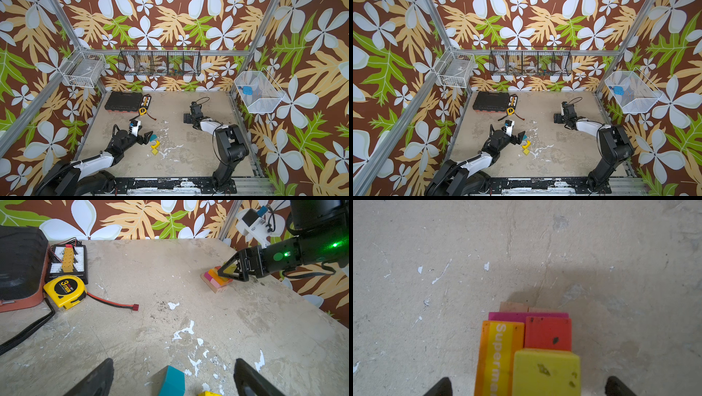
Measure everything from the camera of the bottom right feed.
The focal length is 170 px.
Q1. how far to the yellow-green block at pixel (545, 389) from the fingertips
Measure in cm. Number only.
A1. 2.3

